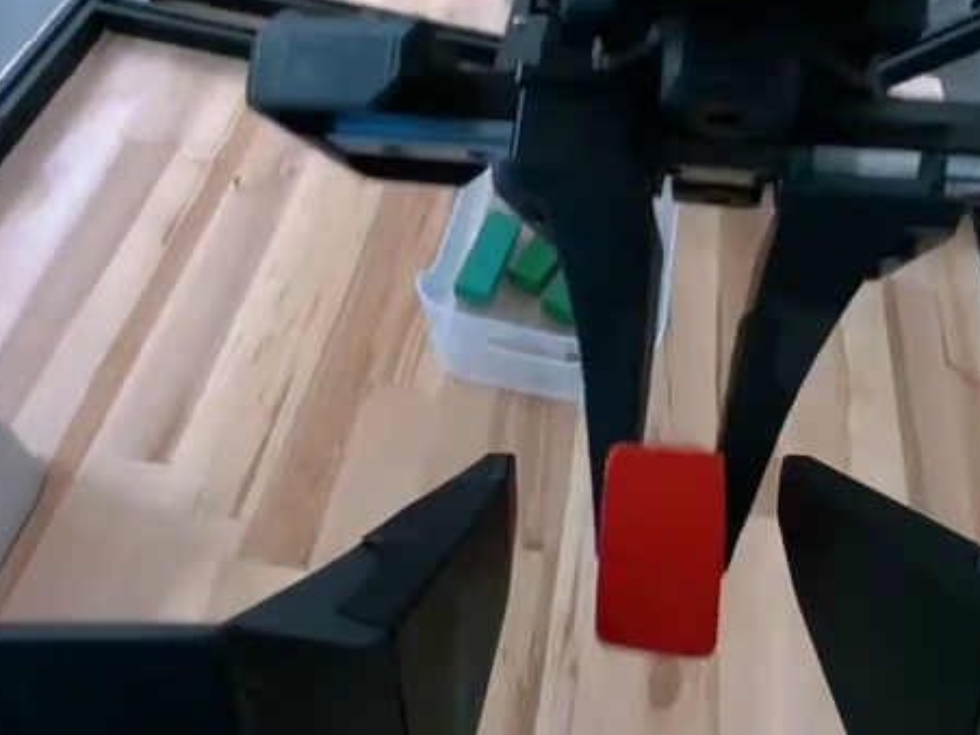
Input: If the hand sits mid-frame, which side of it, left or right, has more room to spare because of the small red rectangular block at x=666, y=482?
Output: left
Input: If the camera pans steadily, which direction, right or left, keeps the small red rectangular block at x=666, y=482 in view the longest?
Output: right
